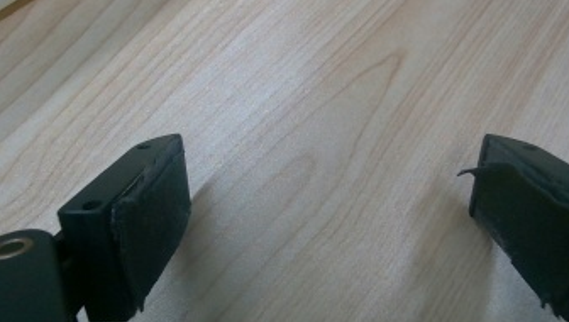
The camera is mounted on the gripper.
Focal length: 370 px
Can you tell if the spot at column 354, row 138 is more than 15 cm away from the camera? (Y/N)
N
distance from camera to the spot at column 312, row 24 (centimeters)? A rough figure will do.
~13 cm
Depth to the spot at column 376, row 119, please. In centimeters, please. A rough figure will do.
~11 cm
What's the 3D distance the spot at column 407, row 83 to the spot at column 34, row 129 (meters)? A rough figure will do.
~0.12 m
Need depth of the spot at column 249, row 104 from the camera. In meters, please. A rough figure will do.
~0.12 m
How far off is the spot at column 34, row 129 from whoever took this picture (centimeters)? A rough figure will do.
~12 cm
